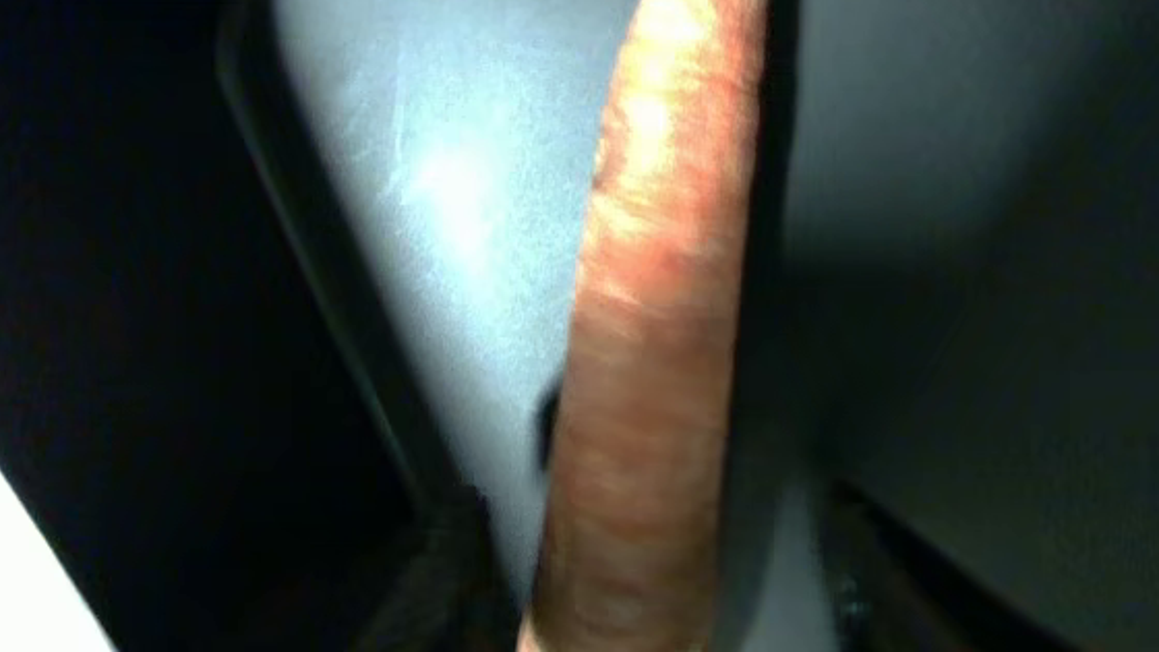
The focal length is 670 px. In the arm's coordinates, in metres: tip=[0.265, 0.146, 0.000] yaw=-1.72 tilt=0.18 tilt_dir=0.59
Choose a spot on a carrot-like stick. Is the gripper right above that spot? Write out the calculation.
Carrot-like stick: at (626, 576)
Going straight down, the gripper lands at: (639, 518)
Gap right in the picture ≈ 0.000 m
Gap up in the picture ≈ 0.006 m, after correcting for the viewing angle (in raw pixels, the point is below the landing spot)
Picture right, in the arm's axes = (cos(yaw), sin(yaw)) = (cos(-1.72), sin(-1.72)) = (-0.149, -0.989)
Picture up, in the arm's axes = (-sin(yaw), cos(yaw)) = (0.989, -0.149)
Move = gap right × picture right + gap up × picture up = 0.000 × (-0.149, -0.989) + 0.006 × (0.989, -0.149) = (0.006, -0.001) m
New position = tip + move = (0.265, 0.146) + (0.006, -0.001) = (0.271, 0.145) m
Length of the move = √(0.006² + (-0.001)²) = 0.006 m
Lined up (within 0.02 m)? 0.006 < 0.02, so yes
